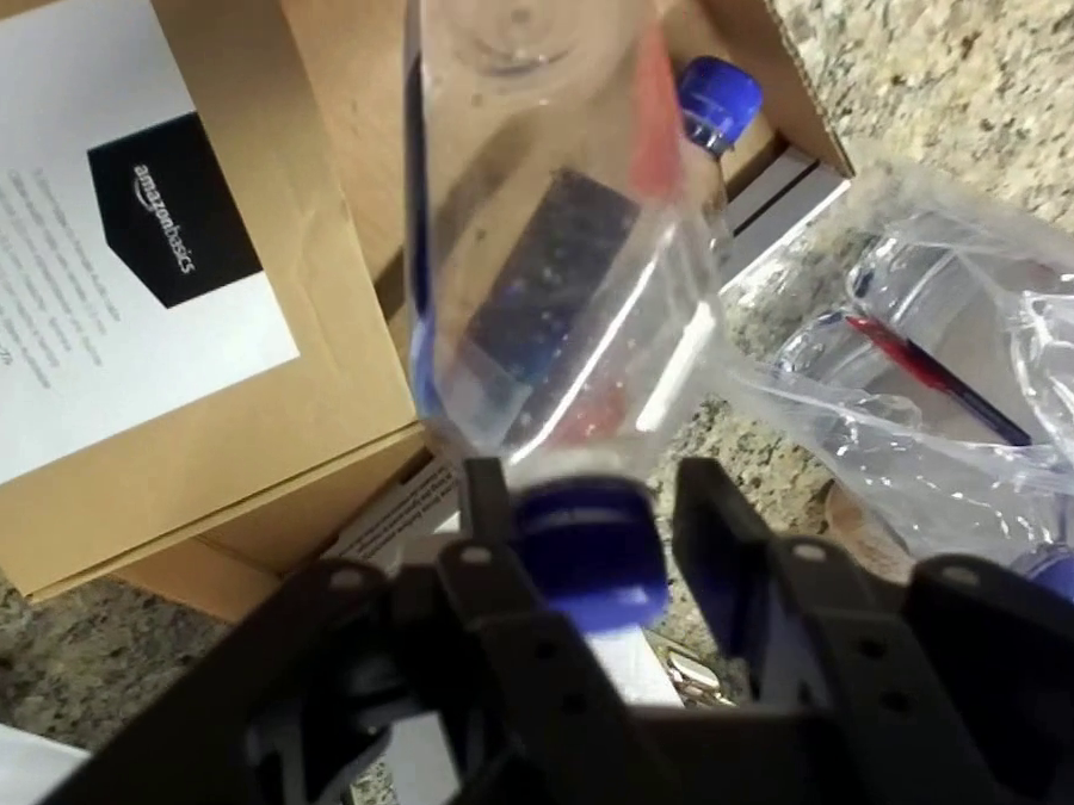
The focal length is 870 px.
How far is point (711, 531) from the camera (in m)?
0.15
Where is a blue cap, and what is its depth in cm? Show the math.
Location: (590, 558)
Opposite edges: (579, 477), (601, 632)
Apparent span = sqrt((601 - 579)^2 + (632 - 477)^2) = 157 px
Real span: about 2.8 cm
Depth = focal length * real span / apparent span = 870 * 2.8 / 157 = 15.5 cm
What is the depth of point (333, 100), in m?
0.30
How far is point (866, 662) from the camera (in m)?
0.10
